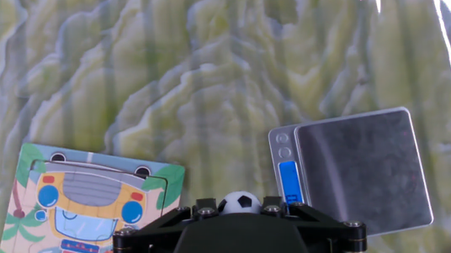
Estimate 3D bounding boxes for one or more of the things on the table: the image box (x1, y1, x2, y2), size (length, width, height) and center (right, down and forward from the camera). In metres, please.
1. silver digital scale: [268, 108, 433, 235]; [0.123, 0.101, 0.015]; [0.107, 0.043, 0.331] m

